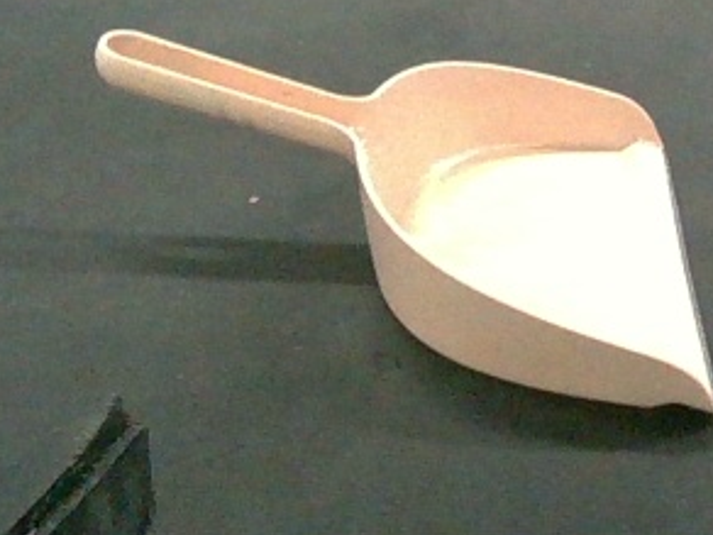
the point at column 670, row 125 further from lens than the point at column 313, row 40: No.
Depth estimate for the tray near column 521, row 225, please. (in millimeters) The estimated depth of the tray near column 521, row 225 from the camera is 507 mm.
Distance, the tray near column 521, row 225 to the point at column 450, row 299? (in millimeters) A straight line from the tray near column 521, row 225 to the point at column 450, row 299 would be 124 mm long.
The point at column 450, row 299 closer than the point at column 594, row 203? Yes.
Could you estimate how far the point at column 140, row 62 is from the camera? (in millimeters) By my estimate, the point at column 140, row 62 is 447 mm from the camera.
